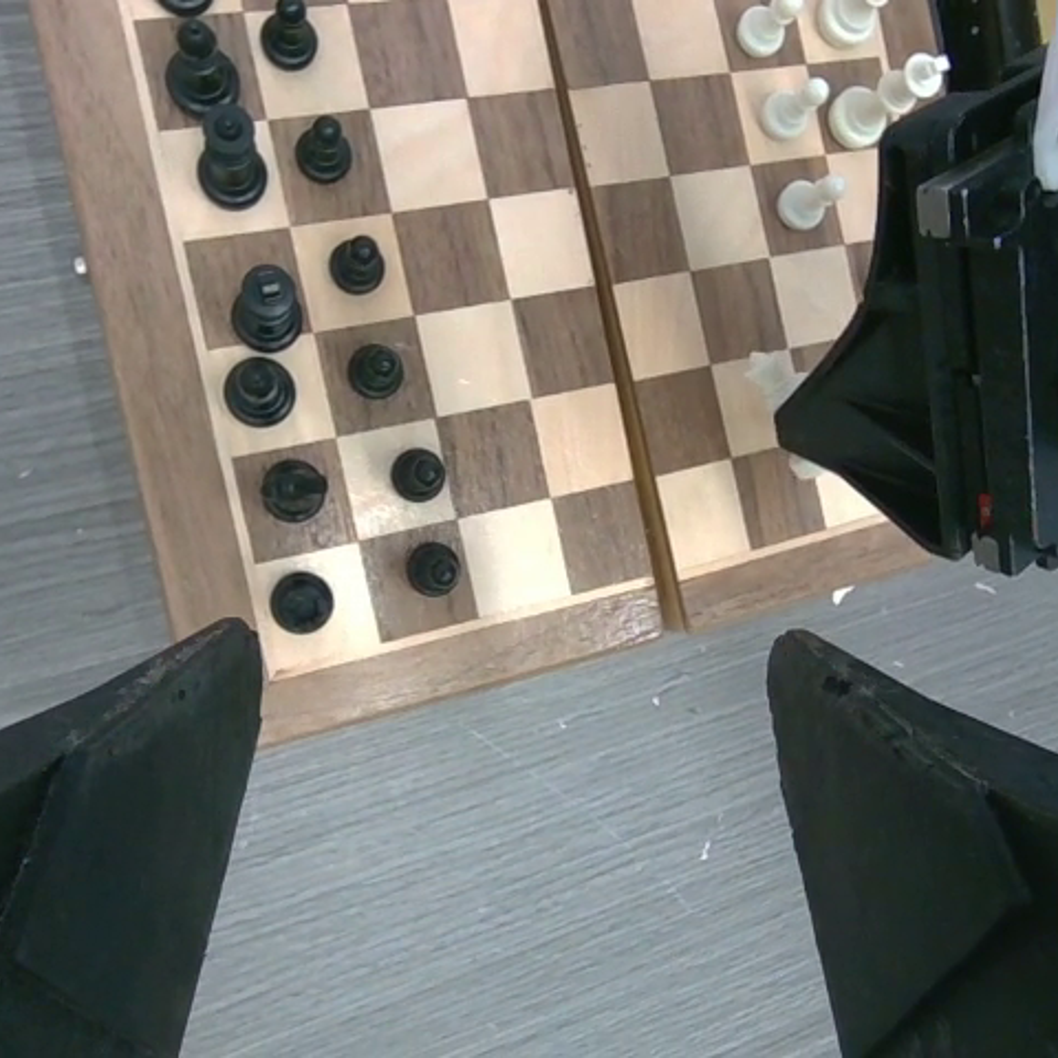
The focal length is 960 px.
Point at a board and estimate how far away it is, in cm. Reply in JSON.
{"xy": [433, 82], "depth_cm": 28.1}
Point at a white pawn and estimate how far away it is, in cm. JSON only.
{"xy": [790, 109], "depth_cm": 30.6}
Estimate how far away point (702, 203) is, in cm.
30.6
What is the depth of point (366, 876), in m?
0.303
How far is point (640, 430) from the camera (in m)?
0.300
